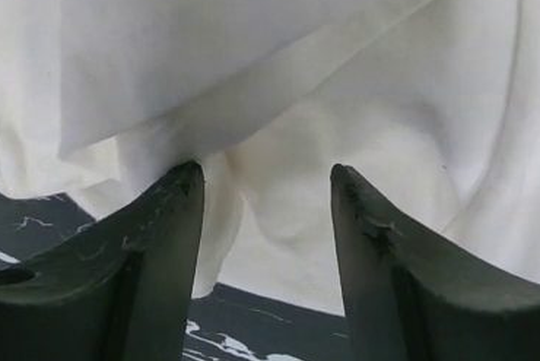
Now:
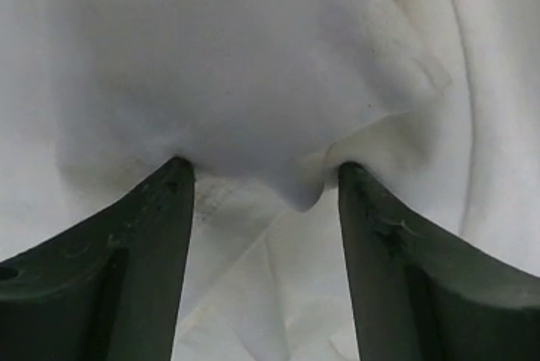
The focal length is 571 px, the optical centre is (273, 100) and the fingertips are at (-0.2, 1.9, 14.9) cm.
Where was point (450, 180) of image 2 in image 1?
[486, 71]
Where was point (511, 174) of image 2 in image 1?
out of view
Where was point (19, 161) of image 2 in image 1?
[42, 26]
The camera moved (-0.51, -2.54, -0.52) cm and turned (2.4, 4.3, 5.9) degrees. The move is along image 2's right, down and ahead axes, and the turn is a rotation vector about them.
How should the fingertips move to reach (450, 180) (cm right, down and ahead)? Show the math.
Match in image 1: (486, 71)
Lens distortion: small
Without the rotation = (486, 71) rotated by (-2.4, -4.3, -5.9) degrees = (435, 76)
Disparity in y = 76 - 180 = -104 px
Pixels from centre = 76 - 100 = -24 px
Depth = (focal length * move down - pixels from centre * move ahead) / disparity = (571 * (-2.54) - (-24) * (-0.52)) / (-104) = (-1450.34 - 12.48) / (-104) = -1462.82 / (-104) = 14.1 cm
Right of the camera = (x - centre x) * depth / focal length = (450 - 273) * 14.1 / 571 = 4.4 cm
Down from the camera = (y - centre y) * depth / focal length = (180 - 100) * 14.1 / 571 = 2.0 cm
Offset = (right, down, depth) - fingertips = (4.4, 2.0, 14.1) - (-0.2, 1.9, 14.9) = (4.6, 0.1, -0.8) cm
Is that point where the fingertips would close? maybe
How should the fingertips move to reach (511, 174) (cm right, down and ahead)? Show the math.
Match in image 1: out of view, so can't triangulate
Estimated depth ~ 13.6 cm
Right of the camera = (x - centre x) * depth / focal length = (511 - 273) * 13.6 / 571 = 5.7 cm
Down from the camera = (y - centre y) * depth / focal length = (174 - 100) * 13.6 / 571 = 1.8 cm
Offset = (right, down, depth) - fingertips = (5.7, 1.8, 13.6) - (-0.2, 1.9, 14.9) = (5.9, -0.1, -1.3) cm
Is that point where the fingertips would close? no
